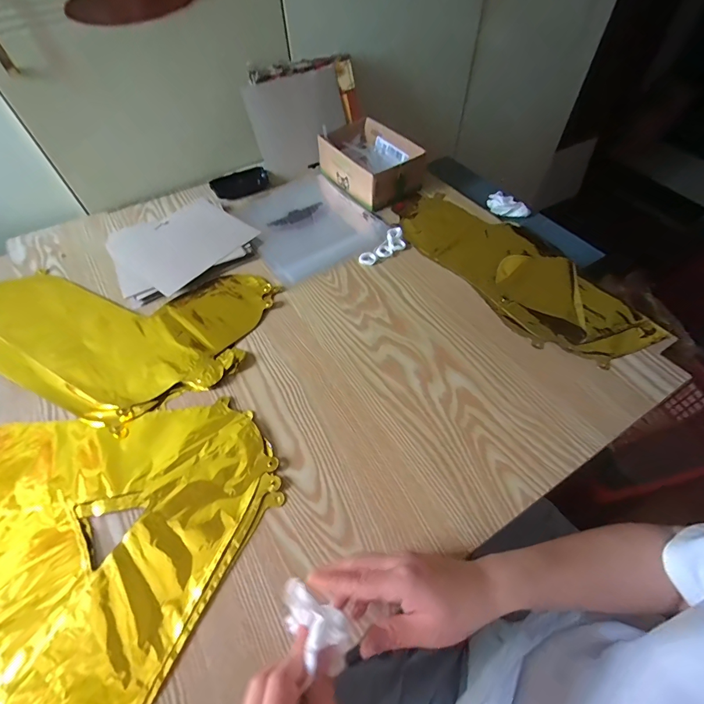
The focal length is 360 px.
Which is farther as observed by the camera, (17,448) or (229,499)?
(17,448)

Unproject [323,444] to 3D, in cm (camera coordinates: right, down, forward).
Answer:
(-3.3, 10.7, 42.2)

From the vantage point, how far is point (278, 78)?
674 millimetres

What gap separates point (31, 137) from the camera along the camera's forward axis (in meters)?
0.590

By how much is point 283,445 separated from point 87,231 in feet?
1.902

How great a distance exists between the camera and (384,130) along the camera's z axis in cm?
75.2

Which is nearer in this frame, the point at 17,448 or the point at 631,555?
the point at 631,555

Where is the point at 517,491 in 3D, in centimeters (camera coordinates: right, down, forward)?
(17.5, 14.7, 38.4)

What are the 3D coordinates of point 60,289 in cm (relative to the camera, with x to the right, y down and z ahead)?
(-46.8, -10.0, 58.3)

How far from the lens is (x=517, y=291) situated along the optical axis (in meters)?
0.568

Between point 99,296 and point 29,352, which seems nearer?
point 29,352

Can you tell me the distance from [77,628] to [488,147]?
1513 mm

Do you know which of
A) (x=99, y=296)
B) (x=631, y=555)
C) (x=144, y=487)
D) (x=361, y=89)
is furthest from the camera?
(x=361, y=89)

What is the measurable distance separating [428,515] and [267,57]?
0.828 meters

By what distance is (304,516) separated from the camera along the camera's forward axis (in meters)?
0.377

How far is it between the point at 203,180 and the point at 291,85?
0.245 metres

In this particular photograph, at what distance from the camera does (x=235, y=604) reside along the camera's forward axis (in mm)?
336

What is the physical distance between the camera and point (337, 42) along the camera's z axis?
101.9 centimetres

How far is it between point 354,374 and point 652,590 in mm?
348

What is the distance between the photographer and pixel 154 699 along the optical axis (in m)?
0.298

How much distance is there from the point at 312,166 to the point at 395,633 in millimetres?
792

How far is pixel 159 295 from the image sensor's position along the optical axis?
1.831 feet

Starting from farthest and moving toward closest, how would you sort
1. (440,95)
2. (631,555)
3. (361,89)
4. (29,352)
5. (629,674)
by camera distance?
(361,89), (440,95), (29,352), (631,555), (629,674)
